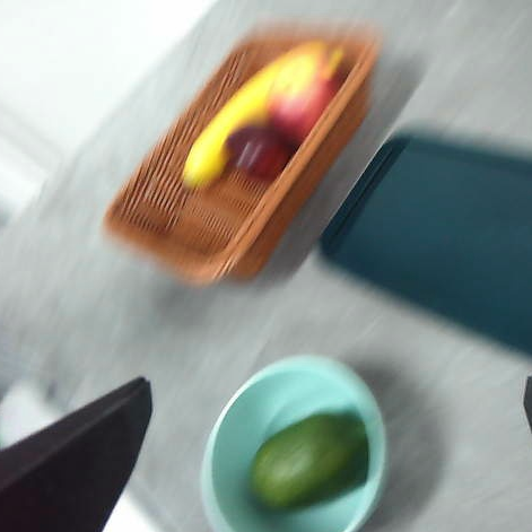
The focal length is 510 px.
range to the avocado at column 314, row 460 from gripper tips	8.0 in
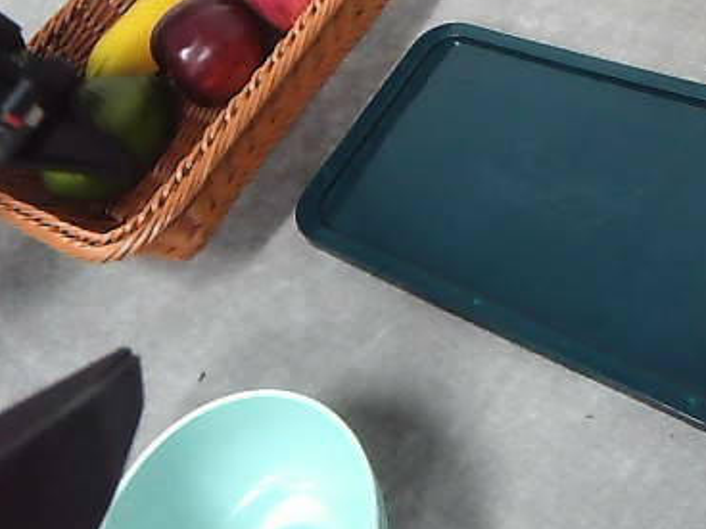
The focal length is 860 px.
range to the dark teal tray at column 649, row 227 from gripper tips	11.8 in
